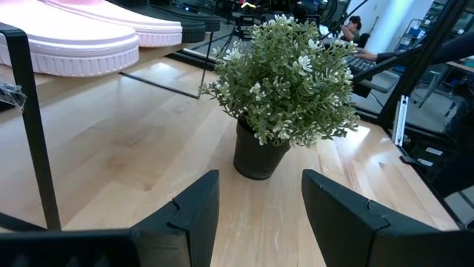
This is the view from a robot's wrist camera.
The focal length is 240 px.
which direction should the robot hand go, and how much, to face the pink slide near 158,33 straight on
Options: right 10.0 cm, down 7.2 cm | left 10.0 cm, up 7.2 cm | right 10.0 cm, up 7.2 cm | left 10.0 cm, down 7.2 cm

left 10.0 cm, up 7.2 cm

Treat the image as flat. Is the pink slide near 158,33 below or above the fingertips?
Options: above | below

above

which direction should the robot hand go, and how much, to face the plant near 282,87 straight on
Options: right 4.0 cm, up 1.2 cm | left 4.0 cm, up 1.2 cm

right 4.0 cm, up 1.2 cm

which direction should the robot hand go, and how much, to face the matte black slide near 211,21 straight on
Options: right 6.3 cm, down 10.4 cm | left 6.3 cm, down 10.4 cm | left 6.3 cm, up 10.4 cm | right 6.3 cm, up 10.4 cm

left 6.3 cm, up 10.4 cm

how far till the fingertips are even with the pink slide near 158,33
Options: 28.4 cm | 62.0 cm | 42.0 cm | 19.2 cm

19.2 cm

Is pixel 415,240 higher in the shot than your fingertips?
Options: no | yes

no

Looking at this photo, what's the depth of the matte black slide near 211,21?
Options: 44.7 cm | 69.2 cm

44.7 cm

